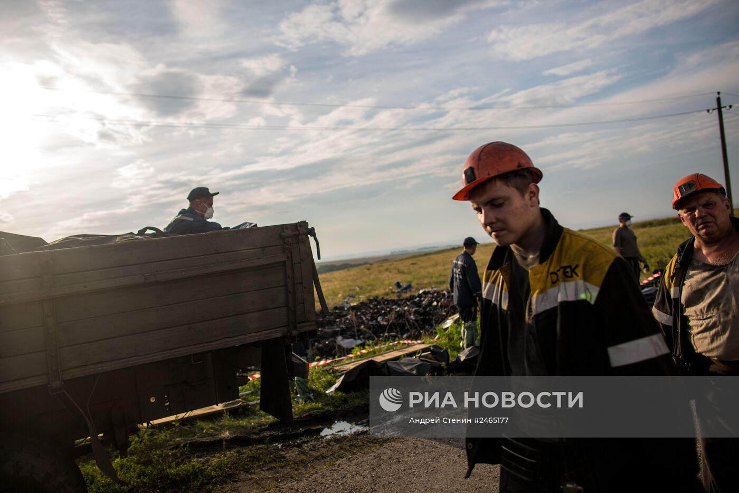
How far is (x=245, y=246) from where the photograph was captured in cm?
462

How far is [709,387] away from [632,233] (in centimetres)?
1201

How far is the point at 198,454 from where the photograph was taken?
5.72m

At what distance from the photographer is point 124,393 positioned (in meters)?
4.61

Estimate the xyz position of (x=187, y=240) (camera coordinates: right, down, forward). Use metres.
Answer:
(-1.49, -0.05, 4.39)

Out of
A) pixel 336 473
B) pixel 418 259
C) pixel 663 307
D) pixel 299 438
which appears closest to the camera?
pixel 663 307

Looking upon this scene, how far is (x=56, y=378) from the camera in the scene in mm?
3895

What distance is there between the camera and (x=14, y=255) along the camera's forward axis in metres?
3.76

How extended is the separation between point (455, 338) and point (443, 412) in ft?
12.3

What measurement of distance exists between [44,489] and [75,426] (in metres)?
0.66

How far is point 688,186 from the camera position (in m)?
3.55

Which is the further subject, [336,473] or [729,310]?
[336,473]

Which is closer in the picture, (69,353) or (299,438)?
(69,353)

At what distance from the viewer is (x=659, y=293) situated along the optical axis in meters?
3.84

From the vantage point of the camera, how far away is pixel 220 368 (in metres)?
5.01

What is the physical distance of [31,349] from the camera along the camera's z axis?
3836mm

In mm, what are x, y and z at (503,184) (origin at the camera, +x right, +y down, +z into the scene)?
(523, -242, 2090)

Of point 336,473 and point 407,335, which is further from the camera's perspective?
point 407,335

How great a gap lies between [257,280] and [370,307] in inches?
529

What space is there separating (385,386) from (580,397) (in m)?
5.85

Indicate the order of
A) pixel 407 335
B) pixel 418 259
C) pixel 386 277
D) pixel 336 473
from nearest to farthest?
pixel 336 473 < pixel 407 335 < pixel 386 277 < pixel 418 259

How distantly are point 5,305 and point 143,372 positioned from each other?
1.27 meters

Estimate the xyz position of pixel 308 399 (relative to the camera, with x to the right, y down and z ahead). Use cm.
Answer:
(-85, 211, 735)
